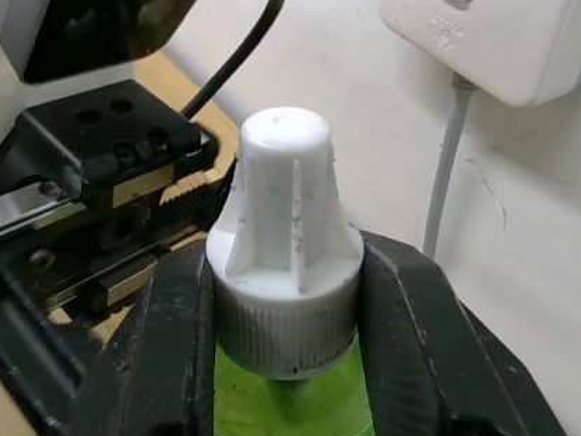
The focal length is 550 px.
How far into the scene is the green liquid bottle at 289,414, counting from the camera? I need it in centimetres. Digits only.
Answer: 9.7
How far into the scene is the spot at pixel 566,171, counting from the camera? I need it in centimetres. Digits only.
Answer: 24.1
How far into the scene is the spot at pixel 476,380, counting from the camera? I need it in centimetres. Digits only.
Answer: 6.5
How far into the scene is the spot at pixel 221,287, counting from the camera? I need it in centimetres. Digits only.
Answer: 8.6
